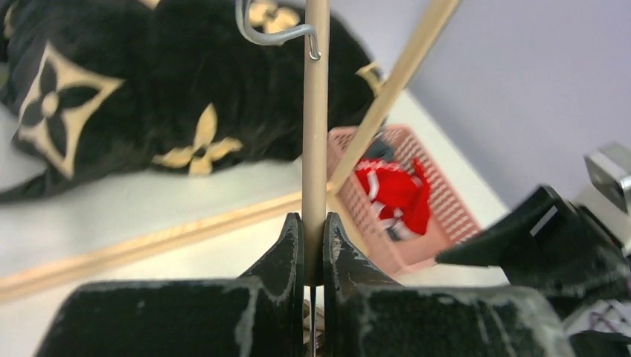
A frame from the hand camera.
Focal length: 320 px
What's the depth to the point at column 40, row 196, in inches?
Looks like 16.2 in.
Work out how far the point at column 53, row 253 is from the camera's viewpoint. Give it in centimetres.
The point at column 53, row 253 sits about 41.2 cm away.
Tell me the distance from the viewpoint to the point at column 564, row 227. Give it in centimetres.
About 27.3 cm.
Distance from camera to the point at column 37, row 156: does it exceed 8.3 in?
yes
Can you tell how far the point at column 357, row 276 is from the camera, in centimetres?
Depth: 7.9 cm.
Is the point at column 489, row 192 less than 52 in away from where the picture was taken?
yes
